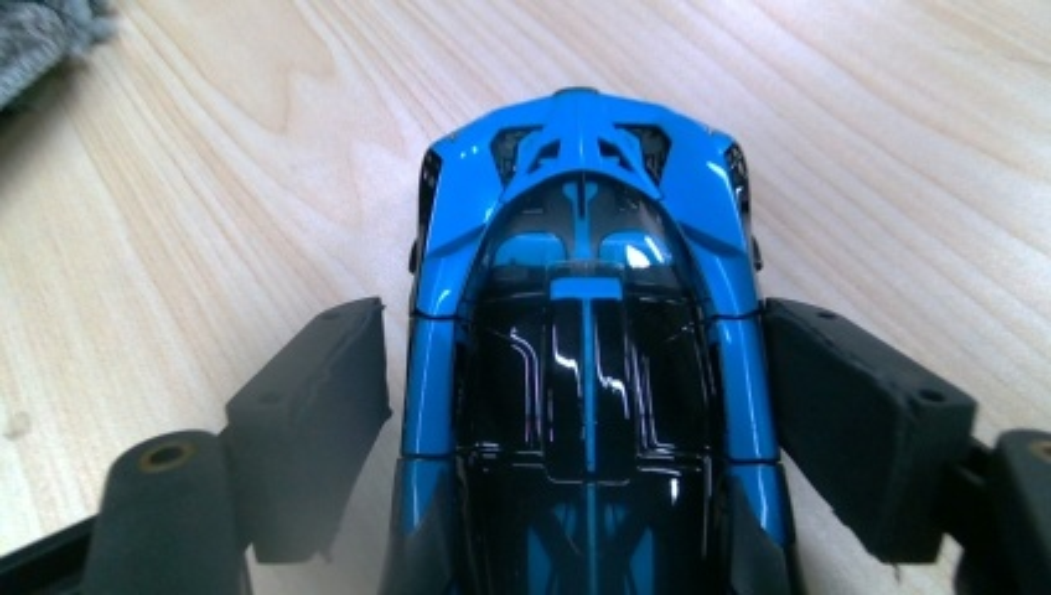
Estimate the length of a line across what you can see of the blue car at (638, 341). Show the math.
Actual size ≈ 5.3 cm
Edges: (413, 343), (760, 340)
Apparent size = √((760 − 413)² + (343 − 340)²) = 347 px
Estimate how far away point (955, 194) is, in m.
0.128
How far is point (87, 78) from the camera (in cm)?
16.7
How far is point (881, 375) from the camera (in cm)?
6.4
